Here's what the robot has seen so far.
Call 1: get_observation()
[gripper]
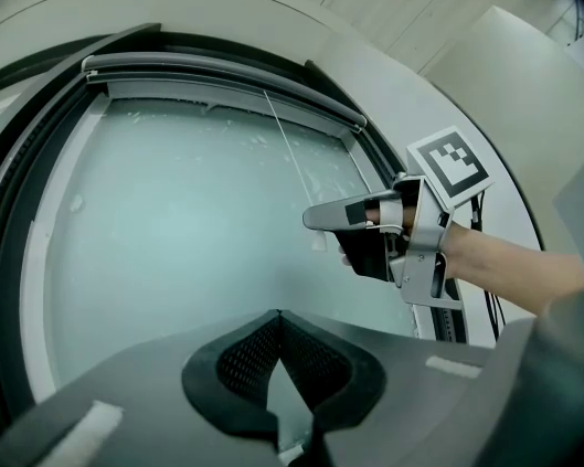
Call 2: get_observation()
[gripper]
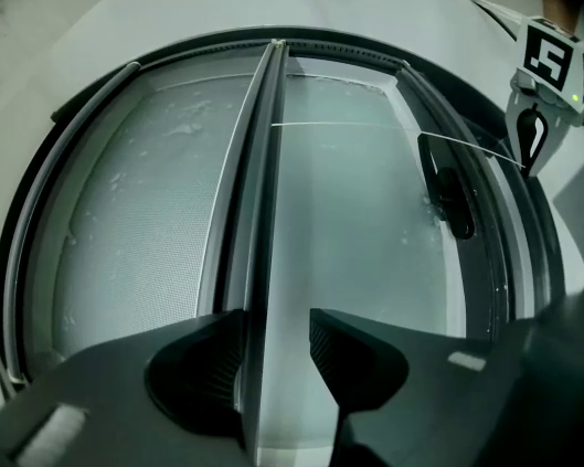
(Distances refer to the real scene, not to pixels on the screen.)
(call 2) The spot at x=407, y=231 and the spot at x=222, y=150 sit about 348 millimeters from each other.
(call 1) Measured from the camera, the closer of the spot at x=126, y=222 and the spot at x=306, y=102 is the spot at x=126, y=222.
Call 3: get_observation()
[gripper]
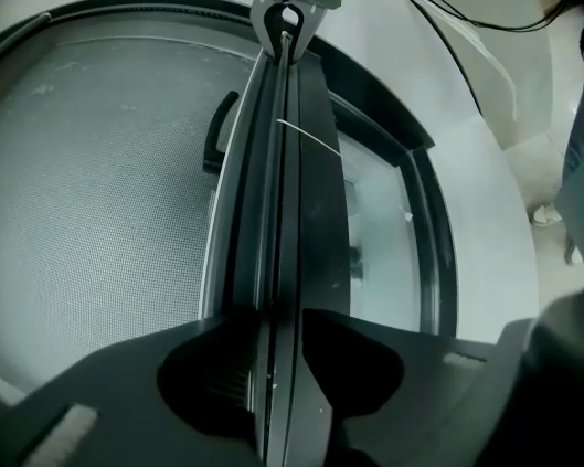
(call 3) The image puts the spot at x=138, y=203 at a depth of 147 millimeters.
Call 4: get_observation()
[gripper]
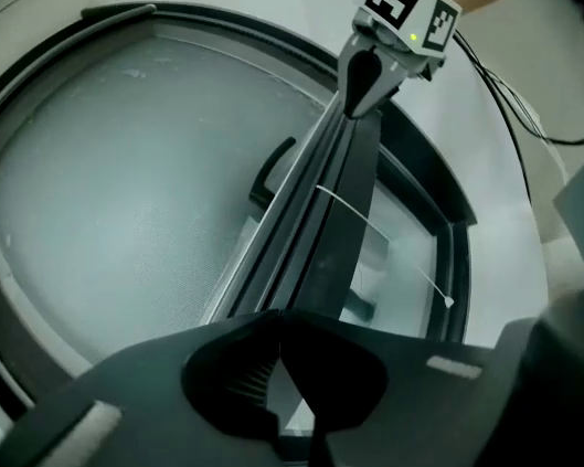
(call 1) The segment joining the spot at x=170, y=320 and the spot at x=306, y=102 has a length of 730 millimeters.
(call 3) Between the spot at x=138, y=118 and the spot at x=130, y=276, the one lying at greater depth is the spot at x=138, y=118.
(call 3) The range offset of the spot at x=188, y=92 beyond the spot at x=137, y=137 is 44 millimeters.
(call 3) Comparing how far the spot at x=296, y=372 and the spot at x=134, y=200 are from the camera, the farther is the spot at x=134, y=200.
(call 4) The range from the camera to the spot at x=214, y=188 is 255 millimeters.
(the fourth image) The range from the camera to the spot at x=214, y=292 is 218 millimeters.
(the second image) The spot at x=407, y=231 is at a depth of 240 millimeters.
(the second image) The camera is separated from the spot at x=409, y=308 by 206 millimeters.
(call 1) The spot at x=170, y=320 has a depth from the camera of 190 millimeters.
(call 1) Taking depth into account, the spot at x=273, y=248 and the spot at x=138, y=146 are 385 millimeters apart.
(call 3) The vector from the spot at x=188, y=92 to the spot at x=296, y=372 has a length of 398 millimeters.
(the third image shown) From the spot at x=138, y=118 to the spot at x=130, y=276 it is 229 millimeters.
